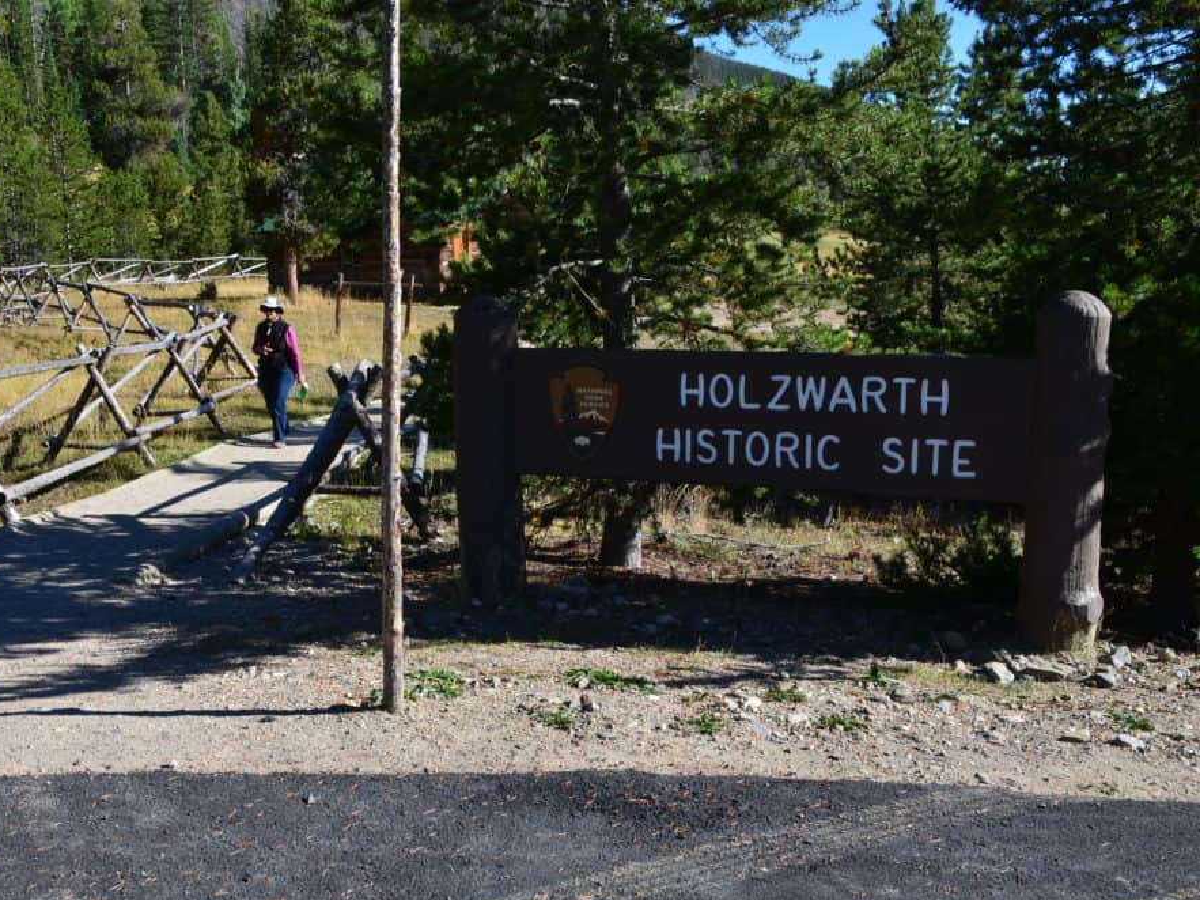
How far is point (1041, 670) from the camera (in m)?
6.754
